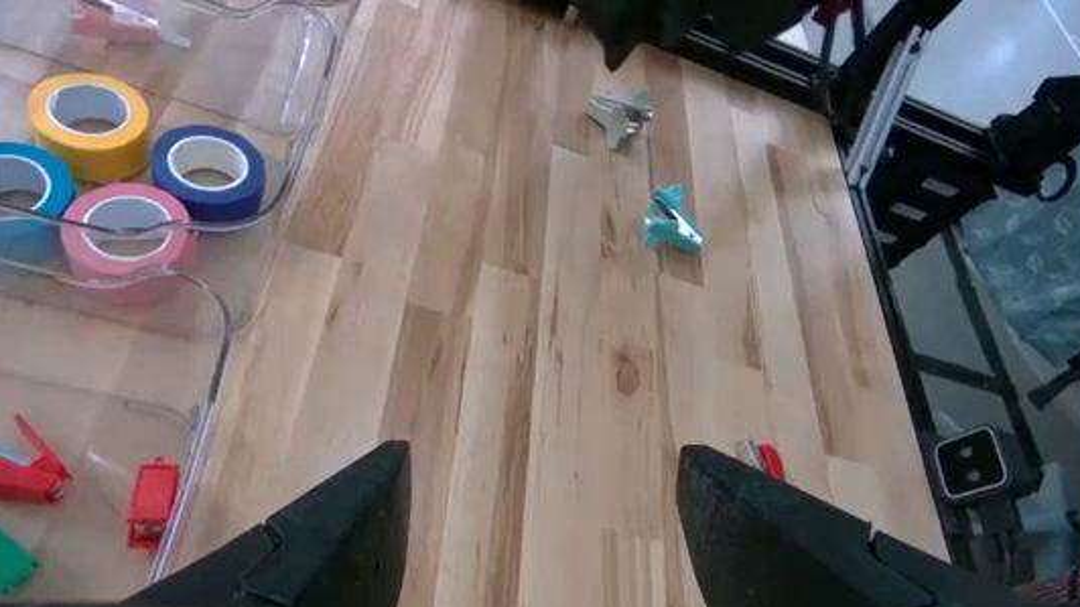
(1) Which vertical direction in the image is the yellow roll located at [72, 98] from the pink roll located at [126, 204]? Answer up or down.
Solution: Up.
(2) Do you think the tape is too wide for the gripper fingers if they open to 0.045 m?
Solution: Yes.
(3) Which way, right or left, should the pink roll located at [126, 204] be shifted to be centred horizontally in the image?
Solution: Right.
